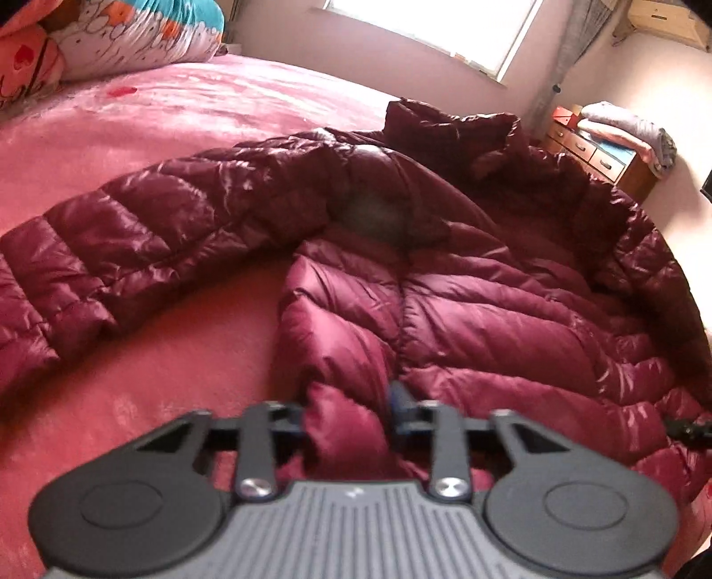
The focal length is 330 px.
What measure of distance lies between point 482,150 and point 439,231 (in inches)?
6.59

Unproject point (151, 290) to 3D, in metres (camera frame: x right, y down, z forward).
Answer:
(-0.108, -0.013, 0.156)

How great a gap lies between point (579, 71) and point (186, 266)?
281.3cm

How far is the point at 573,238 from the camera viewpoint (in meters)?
0.35

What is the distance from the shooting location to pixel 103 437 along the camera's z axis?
10.6 centimetres

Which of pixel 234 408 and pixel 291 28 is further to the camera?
pixel 291 28

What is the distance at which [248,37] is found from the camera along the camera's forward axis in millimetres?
1614

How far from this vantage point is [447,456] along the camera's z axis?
7.1 cm

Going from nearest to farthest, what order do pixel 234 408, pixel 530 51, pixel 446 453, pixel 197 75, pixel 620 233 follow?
pixel 446 453, pixel 234 408, pixel 620 233, pixel 197 75, pixel 530 51

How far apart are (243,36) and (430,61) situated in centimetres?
130.2

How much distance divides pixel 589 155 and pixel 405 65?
1325 mm

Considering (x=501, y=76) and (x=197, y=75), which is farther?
(x=501, y=76)

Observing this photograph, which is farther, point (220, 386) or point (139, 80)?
point (139, 80)

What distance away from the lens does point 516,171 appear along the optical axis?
338 millimetres

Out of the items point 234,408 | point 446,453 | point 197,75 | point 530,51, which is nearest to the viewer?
point 446,453

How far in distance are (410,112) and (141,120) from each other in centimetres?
35.4

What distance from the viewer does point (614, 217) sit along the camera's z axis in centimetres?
32.6

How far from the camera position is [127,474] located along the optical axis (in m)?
0.06

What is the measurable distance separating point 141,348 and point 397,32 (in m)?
2.45

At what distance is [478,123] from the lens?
32.2cm

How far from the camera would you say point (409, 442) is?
90 millimetres

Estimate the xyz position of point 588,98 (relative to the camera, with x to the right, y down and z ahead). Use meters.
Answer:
(1.744, -1.606, 1.638)

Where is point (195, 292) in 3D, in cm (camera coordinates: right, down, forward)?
(-9.5, -1.3, 18.4)
